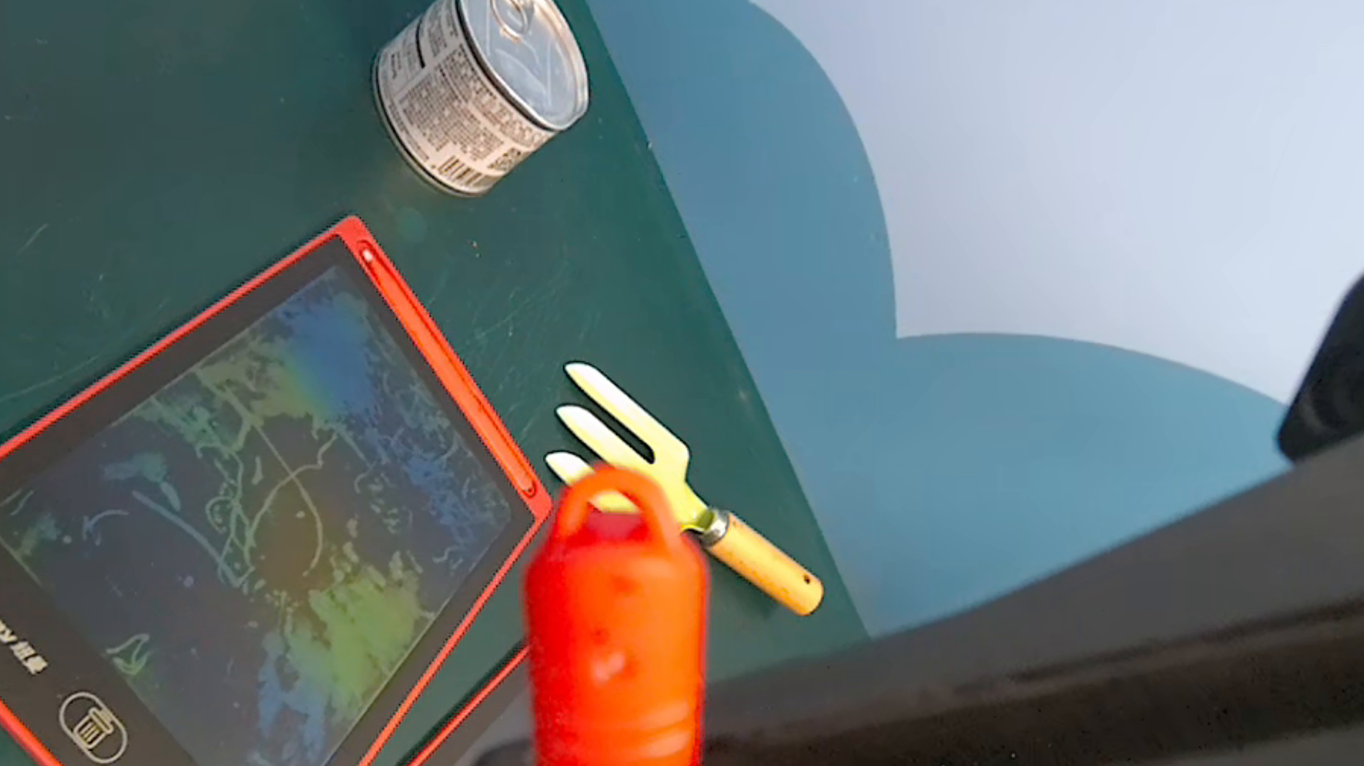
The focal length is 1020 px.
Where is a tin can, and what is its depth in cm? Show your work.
Pixel: (481, 72)
Endpoints: (407, 154), (557, 8)
Size in the image = √((557 − 407)² + (154 − 8)²) = 209 px
Actual size ≈ 9.0 cm
Depth = focal length × actual size / size in the image = 1020 × 9.0 / 209 = 43.9 cm
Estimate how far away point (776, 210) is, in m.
0.621
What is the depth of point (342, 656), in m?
0.349
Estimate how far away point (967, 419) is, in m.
0.617
